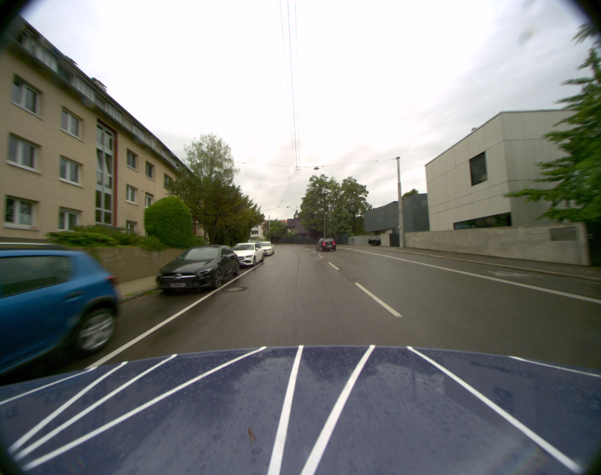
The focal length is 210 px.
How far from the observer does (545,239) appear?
824cm

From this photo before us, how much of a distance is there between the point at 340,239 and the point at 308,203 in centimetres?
1100

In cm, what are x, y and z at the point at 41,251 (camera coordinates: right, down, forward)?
(-713, 32, 578)

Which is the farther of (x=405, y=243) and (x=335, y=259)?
(x=405, y=243)

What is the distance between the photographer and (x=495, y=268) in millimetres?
8691

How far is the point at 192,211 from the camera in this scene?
1513 centimetres

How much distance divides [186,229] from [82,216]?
6635 mm

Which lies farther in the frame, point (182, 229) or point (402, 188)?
point (402, 188)

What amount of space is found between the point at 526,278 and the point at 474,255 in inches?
201

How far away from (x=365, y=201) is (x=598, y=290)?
40.7 metres

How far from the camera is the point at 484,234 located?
11.0 meters

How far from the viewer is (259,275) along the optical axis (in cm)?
1005

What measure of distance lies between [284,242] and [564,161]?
52.5 m

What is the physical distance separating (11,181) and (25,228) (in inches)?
84.2

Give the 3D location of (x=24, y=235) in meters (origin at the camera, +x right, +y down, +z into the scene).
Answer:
(-12.60, -0.17, 9.60)

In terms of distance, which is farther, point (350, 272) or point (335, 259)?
point (335, 259)

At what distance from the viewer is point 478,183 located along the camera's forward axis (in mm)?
13230

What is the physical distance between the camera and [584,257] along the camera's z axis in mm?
7105

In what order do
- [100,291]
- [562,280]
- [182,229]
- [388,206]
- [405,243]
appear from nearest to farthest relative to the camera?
1. [100,291]
2. [562,280]
3. [182,229]
4. [405,243]
5. [388,206]

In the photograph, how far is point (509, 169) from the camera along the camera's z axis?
11.3 meters

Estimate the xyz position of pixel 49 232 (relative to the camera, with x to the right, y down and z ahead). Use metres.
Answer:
(-12.66, -0.40, 10.58)

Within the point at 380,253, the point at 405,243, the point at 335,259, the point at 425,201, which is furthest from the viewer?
the point at 425,201

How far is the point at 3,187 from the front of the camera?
892 cm
